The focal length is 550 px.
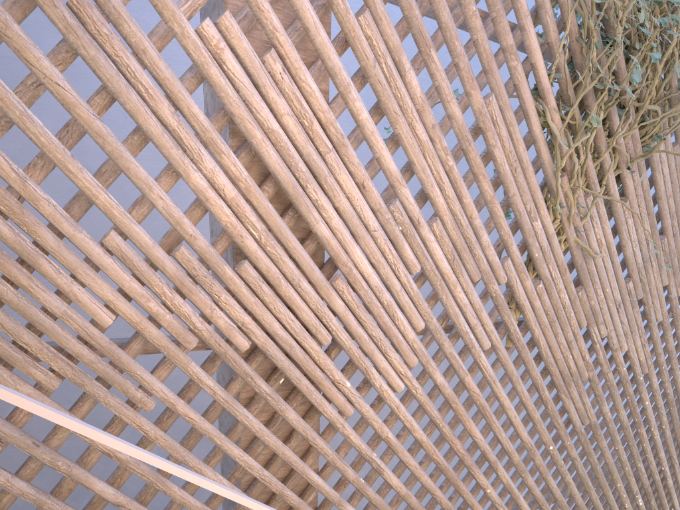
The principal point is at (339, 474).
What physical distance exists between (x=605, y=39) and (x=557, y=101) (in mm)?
288

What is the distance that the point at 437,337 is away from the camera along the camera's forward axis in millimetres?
1561

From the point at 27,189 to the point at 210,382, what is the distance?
1.52 ft

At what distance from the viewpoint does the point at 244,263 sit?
1.16m

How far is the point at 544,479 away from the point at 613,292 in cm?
73

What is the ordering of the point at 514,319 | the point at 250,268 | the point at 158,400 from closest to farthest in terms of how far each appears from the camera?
the point at 250,268
the point at 514,319
the point at 158,400

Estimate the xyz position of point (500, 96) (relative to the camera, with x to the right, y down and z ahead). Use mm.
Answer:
(412, -972, 1404)

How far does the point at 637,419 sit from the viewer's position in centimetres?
244

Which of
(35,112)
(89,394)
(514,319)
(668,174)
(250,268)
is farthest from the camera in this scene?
(35,112)

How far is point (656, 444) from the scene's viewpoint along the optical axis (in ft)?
8.74

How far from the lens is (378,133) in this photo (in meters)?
1.24

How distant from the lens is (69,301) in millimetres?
1045

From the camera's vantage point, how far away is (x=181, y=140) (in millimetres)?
1012

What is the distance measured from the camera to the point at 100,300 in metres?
2.42

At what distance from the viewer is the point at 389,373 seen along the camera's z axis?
1.49 meters

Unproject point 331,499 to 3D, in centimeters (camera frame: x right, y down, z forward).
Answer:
(-3, 7, 153)

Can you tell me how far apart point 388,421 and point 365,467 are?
1.85 metres

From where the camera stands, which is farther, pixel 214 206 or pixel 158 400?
pixel 158 400

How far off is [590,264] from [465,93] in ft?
2.53

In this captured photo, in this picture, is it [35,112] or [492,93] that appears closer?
[492,93]

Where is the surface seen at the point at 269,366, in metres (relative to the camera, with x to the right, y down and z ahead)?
(-0.18, -0.27, 1.37)

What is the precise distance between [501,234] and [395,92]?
1.70ft
